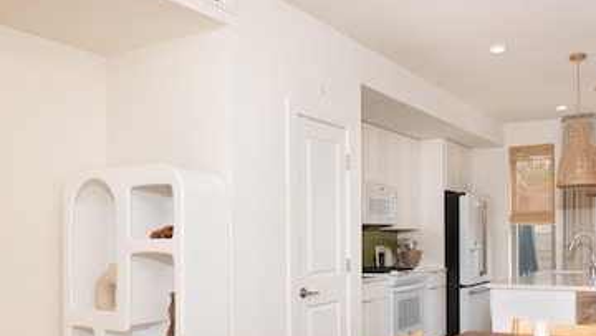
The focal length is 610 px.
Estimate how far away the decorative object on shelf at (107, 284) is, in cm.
328.7
